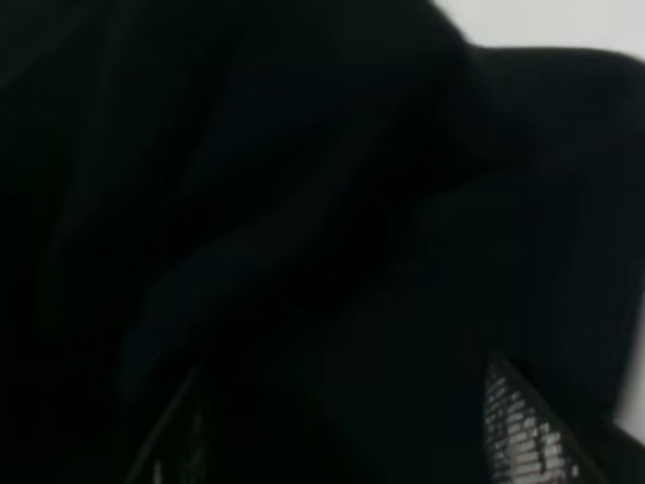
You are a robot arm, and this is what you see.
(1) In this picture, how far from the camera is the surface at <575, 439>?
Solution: around 3.4 inches
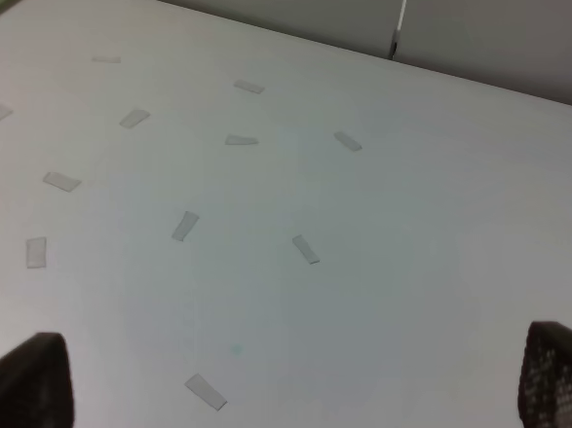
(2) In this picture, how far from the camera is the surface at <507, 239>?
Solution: around 20.2 inches
